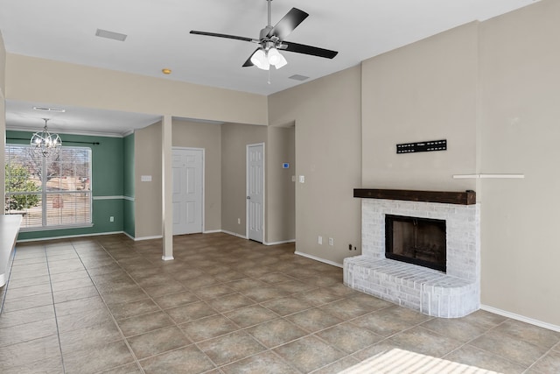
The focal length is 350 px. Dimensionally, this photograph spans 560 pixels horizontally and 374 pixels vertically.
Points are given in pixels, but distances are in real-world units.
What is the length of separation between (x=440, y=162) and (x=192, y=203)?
575 centimetres

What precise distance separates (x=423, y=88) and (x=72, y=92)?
4.57 m

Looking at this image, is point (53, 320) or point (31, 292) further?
point (31, 292)

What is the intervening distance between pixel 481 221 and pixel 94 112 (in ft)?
17.7

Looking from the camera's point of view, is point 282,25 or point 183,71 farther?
point 183,71

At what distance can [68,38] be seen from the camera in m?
3.93

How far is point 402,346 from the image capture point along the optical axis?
2.79 m

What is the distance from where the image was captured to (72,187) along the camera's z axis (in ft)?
25.4

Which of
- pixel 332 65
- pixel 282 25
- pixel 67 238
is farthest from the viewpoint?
pixel 67 238

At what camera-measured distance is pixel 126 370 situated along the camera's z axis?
2447 mm

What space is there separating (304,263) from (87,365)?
135 inches

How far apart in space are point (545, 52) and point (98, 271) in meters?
5.85

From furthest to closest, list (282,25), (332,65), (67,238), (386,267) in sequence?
(67,238) → (332,65) → (386,267) → (282,25)

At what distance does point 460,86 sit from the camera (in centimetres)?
366

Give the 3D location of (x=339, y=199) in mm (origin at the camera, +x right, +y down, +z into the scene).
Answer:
(900, 184, 5250)

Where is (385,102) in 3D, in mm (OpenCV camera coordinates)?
(1337, -1076, 4434)

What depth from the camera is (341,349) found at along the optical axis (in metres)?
2.75

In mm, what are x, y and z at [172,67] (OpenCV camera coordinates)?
(-1510, -1689, 4926)

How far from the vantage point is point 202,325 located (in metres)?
3.19

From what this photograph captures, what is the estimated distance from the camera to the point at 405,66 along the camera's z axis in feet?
13.7

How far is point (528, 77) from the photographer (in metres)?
3.24

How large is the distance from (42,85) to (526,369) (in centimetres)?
594

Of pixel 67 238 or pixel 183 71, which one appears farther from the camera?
pixel 67 238
